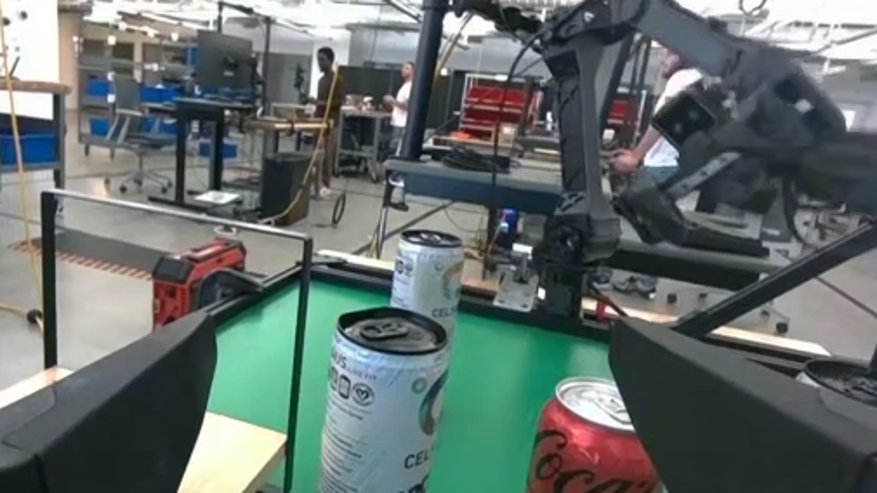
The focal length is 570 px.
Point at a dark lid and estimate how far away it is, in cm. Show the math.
Location: (391, 330)
Edges: (339, 330), (443, 330)
Apparent size = 443 - 339 = 104 px
Actual size ~ 5.0 cm
Depth = focal length * actual size / apparent size = 570 * 5.0 / 104 = 27.4 cm
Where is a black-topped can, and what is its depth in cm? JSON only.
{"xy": [388, 368], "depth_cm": 24.7}
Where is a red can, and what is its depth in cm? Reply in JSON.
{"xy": [593, 486], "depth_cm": 26.3}
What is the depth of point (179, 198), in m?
4.782
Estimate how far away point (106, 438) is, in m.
0.069
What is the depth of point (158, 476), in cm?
8.3
